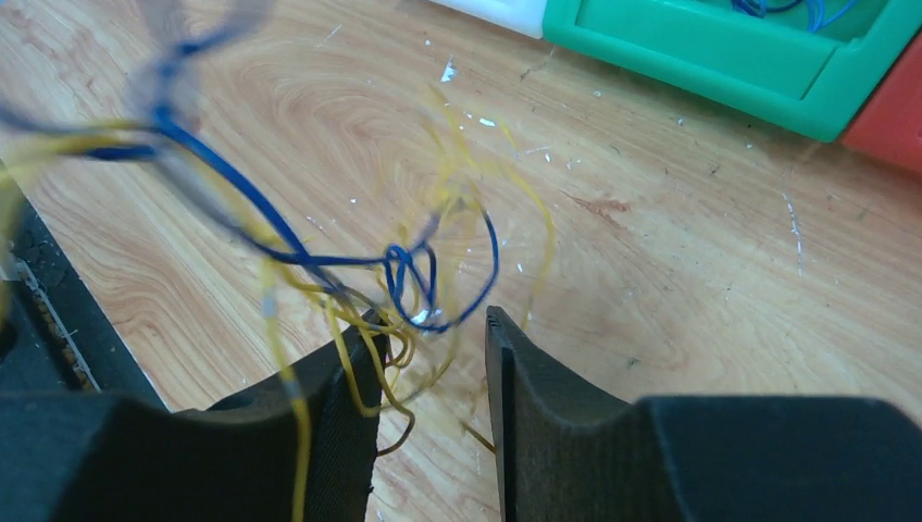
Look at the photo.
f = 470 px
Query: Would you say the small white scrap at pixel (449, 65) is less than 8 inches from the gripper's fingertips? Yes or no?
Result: yes
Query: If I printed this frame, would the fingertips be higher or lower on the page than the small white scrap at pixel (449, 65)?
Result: lower
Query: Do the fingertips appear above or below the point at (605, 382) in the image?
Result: above
